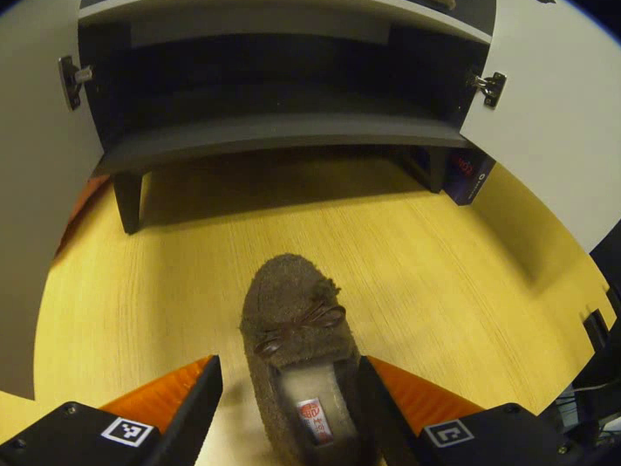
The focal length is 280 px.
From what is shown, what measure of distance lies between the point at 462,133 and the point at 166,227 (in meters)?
0.448

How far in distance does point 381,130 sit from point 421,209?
167 millimetres

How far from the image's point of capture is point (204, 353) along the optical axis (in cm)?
23.3

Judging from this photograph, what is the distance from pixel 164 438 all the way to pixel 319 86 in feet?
1.733

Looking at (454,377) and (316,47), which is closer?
(454,377)

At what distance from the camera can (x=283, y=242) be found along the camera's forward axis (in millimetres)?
345

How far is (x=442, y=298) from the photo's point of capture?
305 mm

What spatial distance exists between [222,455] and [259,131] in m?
0.376

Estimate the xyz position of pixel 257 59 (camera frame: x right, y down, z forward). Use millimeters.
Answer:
(-85, -345, 394)

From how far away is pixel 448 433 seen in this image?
0.061 m

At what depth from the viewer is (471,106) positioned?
310 mm

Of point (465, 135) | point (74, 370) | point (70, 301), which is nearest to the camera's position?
point (74, 370)

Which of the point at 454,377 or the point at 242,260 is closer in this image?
the point at 454,377

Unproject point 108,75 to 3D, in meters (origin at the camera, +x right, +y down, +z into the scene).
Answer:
(-0.220, -0.208, 0.203)

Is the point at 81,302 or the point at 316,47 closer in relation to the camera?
the point at 81,302

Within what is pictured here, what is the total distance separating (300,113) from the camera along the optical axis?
0.337 meters

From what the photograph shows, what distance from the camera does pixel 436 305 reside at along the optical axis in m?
0.297

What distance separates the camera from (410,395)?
0.328 feet

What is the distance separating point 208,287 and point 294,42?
46.5cm

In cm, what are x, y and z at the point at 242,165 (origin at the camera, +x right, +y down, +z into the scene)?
(-11.5, -13.4, 46.0)

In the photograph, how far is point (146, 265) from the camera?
29.7 centimetres

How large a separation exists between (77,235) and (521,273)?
0.690 m

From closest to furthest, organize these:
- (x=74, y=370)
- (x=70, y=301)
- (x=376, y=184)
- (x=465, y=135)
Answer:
1. (x=74, y=370)
2. (x=70, y=301)
3. (x=465, y=135)
4. (x=376, y=184)
